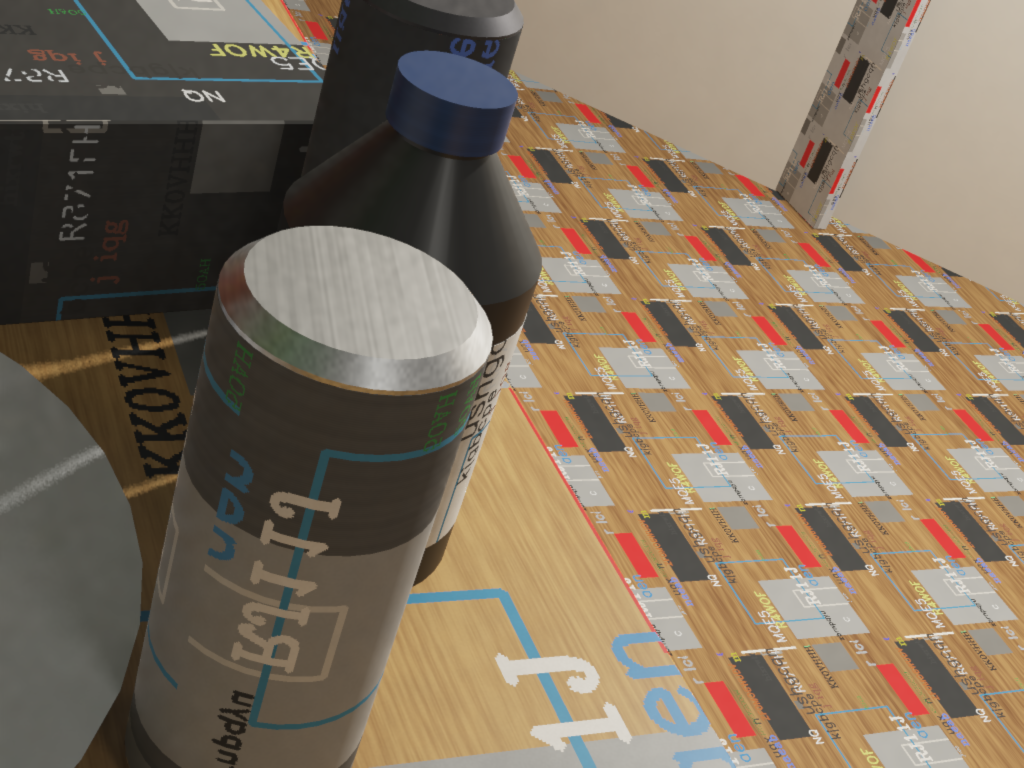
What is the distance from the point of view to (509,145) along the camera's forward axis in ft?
9.165

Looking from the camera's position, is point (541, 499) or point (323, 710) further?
point (541, 499)

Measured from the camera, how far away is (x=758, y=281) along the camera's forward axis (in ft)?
8.602

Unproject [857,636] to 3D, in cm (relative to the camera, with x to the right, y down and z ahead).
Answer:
(44.0, 32.1, 187.2)

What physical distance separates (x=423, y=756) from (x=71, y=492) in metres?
0.114

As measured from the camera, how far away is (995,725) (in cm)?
180.6

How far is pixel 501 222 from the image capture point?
0.363 metres

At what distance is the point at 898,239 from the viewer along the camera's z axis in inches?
114.98

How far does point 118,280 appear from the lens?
47.2cm

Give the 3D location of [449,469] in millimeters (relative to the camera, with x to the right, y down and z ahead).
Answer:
(-12, 17, 291)

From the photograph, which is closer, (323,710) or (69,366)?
(323,710)

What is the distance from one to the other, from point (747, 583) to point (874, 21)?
4.236 ft

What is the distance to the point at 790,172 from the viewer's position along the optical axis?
115.66 inches

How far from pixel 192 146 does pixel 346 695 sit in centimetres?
21.2

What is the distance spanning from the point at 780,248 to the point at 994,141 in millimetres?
451

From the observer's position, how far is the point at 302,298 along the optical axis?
0.269 metres
